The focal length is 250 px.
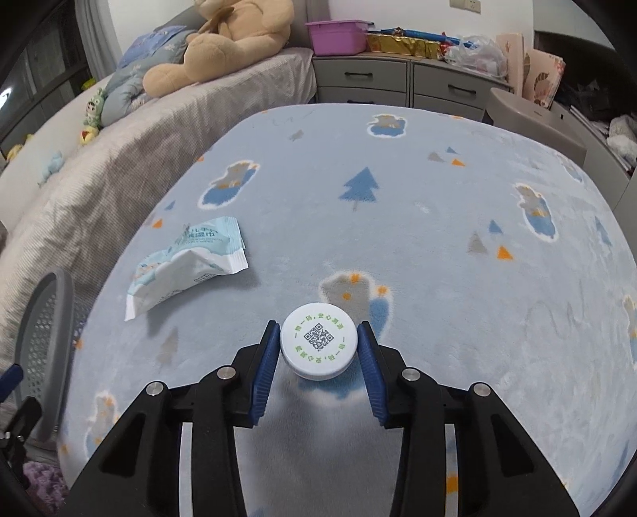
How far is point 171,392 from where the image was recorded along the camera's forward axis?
67 mm

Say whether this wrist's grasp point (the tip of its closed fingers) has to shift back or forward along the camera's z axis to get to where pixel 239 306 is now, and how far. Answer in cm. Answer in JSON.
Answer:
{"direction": "forward", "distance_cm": 3.6}

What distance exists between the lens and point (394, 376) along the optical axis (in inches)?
3.00

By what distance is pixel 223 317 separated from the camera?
16.1 cm

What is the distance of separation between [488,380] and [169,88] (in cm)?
122.5

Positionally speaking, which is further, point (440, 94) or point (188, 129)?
point (440, 94)

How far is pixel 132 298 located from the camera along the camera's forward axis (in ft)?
0.467

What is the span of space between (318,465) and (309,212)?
19.0cm

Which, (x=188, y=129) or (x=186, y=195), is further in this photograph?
(x=188, y=129)

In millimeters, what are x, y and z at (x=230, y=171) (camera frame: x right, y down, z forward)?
(-109, -118, 272)

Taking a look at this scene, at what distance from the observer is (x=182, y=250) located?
0.150 m

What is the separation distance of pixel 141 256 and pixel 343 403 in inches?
9.37

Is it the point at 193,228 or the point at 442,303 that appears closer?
the point at 442,303

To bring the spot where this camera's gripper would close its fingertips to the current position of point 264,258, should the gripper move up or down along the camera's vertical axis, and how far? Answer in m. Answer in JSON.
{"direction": "up", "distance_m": 0.043}

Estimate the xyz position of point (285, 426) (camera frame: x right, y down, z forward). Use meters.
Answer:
(-0.019, 0.091, 0.116)

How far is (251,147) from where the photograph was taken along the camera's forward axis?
11.89 inches

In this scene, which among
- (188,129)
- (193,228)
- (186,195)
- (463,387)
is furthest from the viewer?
(188,129)

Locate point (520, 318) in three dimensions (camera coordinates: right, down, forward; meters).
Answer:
(0.145, 0.037, 0.128)

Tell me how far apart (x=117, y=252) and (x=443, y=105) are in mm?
1293

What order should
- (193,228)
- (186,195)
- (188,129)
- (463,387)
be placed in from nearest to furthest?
(463,387)
(193,228)
(186,195)
(188,129)

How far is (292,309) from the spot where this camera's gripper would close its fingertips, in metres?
0.036

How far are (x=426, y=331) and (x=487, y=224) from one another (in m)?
0.121

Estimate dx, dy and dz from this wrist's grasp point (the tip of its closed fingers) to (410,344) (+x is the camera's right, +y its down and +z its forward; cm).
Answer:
(5.4, 1.0, 0.6)

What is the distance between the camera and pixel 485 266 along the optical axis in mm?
156

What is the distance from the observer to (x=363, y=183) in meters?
0.223

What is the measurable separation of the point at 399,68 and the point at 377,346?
3.822ft

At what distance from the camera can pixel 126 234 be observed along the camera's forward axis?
0.430 metres
